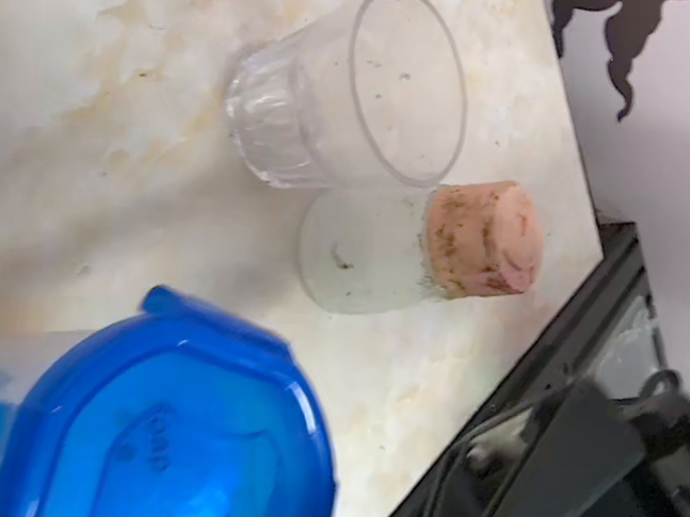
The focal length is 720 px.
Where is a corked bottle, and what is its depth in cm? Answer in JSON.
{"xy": [396, 248], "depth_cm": 33.7}
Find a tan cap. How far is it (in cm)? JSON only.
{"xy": [481, 216], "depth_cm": 31.3}
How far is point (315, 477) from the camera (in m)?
0.170
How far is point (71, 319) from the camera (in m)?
0.281
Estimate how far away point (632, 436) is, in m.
0.184
